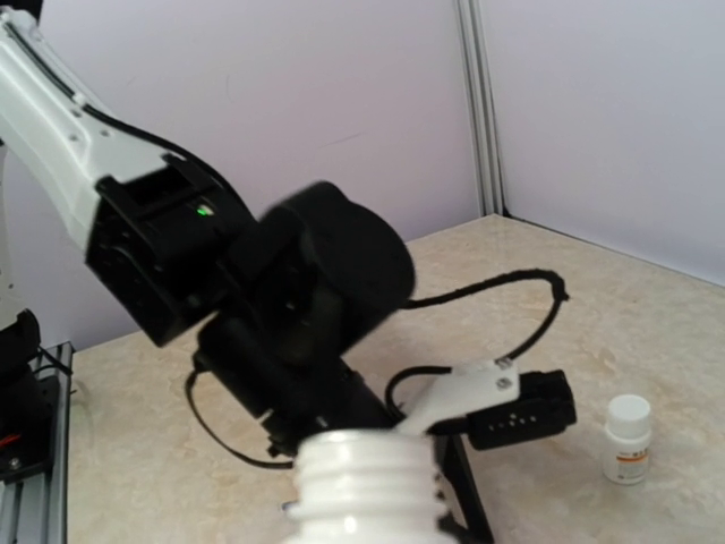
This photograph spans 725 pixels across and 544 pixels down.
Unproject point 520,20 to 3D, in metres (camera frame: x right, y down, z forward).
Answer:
(0.248, -0.381, 0.817)

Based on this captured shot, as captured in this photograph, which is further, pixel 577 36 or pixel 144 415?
pixel 577 36

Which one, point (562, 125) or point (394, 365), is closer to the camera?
point (394, 365)

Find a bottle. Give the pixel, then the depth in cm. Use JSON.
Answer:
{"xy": [625, 435], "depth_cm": 35.7}

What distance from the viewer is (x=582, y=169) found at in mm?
805

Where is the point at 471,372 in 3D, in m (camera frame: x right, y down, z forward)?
(0.057, 0.050, 0.283)

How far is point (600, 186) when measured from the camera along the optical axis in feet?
2.564

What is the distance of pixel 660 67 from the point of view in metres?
0.623

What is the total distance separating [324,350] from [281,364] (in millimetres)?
34

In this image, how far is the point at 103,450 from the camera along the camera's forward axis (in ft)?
1.709

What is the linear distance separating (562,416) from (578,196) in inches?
25.54

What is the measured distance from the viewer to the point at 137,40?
71.7 cm

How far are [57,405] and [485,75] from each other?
2.647ft

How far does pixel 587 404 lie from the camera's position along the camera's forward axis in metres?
0.464

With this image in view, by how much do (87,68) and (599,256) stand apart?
725 millimetres

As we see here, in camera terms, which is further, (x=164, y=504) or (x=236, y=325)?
(x=164, y=504)

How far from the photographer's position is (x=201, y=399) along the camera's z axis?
0.584 metres

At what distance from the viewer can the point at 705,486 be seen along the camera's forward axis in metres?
0.351
